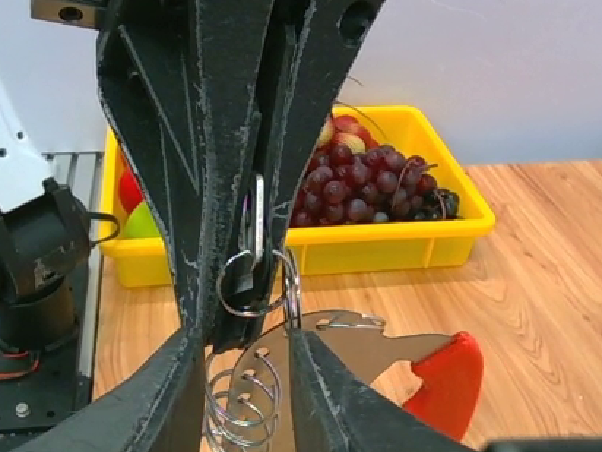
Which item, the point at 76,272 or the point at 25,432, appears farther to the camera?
the point at 76,272

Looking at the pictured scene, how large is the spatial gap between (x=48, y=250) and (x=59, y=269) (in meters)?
0.020

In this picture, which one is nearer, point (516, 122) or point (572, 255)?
point (572, 255)

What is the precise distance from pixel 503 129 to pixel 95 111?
523 millimetres

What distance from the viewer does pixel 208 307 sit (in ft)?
0.469

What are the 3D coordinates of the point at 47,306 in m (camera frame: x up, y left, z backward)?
(-0.063, 0.199, -0.475)

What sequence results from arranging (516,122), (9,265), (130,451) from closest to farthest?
(130,451)
(9,265)
(516,122)

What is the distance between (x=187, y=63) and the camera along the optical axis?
0.502ft

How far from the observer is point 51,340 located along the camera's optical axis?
495mm

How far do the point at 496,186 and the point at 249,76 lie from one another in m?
0.693

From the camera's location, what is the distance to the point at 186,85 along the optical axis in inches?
5.98

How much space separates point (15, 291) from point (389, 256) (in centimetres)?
34.2

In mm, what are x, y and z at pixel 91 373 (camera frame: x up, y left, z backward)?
(-123, 175, -503)

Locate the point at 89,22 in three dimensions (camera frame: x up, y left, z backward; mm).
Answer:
(54, 56, -166)

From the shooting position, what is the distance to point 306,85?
0.134 metres

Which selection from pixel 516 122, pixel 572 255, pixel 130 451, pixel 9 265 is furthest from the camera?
pixel 516 122

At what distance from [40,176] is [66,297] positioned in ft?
0.385

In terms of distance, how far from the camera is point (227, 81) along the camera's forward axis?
12.7 centimetres

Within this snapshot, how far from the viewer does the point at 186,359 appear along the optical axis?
0.116 metres

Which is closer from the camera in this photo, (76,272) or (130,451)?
(130,451)

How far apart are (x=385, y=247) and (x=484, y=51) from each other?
32.3 centimetres

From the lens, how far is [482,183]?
0.779 m

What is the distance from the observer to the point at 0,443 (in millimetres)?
434
